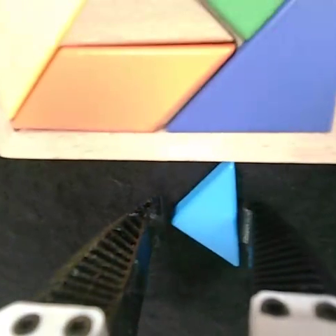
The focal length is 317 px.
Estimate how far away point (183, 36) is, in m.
0.098
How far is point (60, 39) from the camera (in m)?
0.102
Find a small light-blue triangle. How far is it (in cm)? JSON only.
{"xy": [212, 214], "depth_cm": 12.8}
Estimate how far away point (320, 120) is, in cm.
10.5
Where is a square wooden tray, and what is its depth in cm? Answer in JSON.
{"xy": [175, 146], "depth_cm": 11.7}
